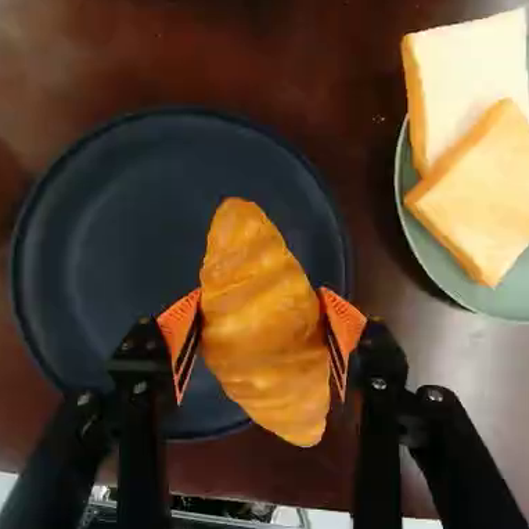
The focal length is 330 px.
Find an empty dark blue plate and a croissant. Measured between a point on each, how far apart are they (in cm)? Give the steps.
Empty dark blue plate: pixel (104, 251), depth ~ 25.6 cm
Croissant: pixel (263, 323), depth ~ 15.3 cm
Gap in the image plane ~ 12.8 cm
Depth gap = 25.6 - 15.3 = 10.3 cm
Distance = sqrt(gap in the image plane**2 + depth gap**2) = sqrt(12.8**2 + 10.3**2) = 16.4 cm
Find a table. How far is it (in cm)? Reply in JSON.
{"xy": [263, 28], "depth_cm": 27.4}
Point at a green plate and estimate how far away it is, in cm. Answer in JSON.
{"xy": [526, 308], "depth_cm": 29.7}
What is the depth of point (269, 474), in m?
0.28
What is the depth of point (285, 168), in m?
0.27
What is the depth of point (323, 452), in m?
0.29
